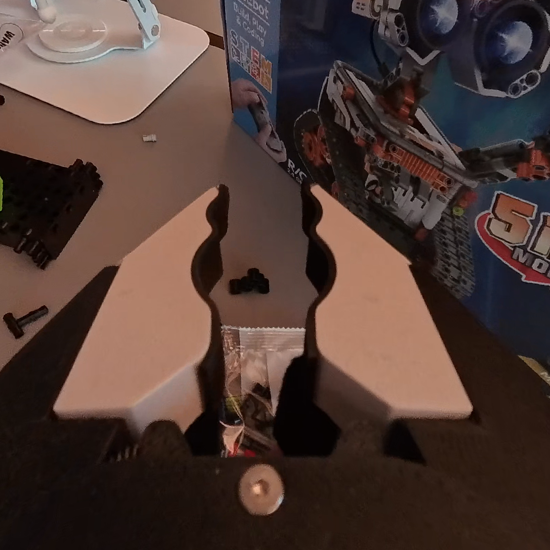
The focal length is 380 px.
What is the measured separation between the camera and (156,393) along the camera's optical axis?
67 mm

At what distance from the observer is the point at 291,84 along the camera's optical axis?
0.22 metres

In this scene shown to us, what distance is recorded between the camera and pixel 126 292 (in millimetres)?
85

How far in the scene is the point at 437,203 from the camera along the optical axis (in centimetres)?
18.5

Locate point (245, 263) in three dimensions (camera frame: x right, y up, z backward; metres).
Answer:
(-0.021, 0.011, -0.260)

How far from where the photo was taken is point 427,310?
0.277 ft

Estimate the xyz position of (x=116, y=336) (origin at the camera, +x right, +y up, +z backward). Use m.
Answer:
(-0.031, -0.011, -0.076)

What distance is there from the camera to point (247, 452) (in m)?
0.20

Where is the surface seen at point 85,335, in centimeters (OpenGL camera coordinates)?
(-3.7, -1.1, -7.6)

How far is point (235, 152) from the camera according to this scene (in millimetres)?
304

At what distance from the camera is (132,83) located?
32.2 cm

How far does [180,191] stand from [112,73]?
0.15 meters

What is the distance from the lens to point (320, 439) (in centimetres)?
20.5
